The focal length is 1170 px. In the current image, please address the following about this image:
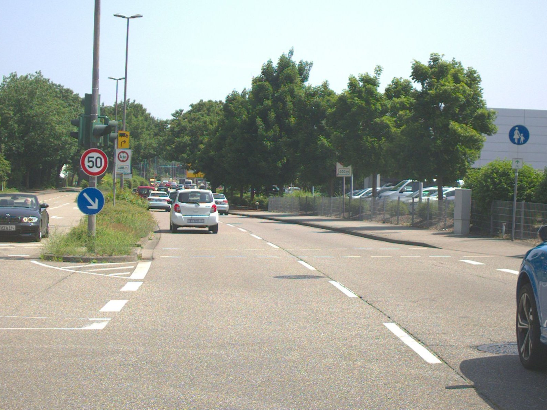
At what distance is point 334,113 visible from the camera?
6819 centimetres

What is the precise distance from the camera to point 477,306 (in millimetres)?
14737

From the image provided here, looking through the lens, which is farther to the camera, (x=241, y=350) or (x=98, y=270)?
(x=98, y=270)

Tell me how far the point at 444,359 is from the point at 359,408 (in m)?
2.43

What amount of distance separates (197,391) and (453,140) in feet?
118

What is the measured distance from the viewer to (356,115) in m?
57.1

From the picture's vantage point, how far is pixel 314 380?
916 cm

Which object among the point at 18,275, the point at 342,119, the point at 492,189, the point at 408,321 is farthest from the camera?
the point at 342,119

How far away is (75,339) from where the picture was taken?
11.5 meters

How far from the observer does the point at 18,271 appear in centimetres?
2030

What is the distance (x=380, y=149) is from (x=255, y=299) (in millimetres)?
40629

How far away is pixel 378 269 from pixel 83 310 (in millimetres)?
8166

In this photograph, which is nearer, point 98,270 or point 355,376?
point 355,376

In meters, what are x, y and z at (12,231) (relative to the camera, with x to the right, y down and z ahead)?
(-7.14, 0.73, 31.95)

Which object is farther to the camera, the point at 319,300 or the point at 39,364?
the point at 319,300

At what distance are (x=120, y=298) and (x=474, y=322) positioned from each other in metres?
5.10

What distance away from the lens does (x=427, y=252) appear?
27580mm

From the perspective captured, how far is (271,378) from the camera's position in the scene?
9276 mm

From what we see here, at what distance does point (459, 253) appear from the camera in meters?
27.4

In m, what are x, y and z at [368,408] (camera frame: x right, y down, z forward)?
(0.64, 1.38, 8.00)

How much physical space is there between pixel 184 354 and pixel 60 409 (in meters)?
2.82

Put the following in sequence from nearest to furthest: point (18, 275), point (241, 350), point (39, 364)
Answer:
point (39, 364) → point (241, 350) → point (18, 275)

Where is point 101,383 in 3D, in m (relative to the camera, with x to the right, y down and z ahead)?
(-1.31, 1.35, 8.89)
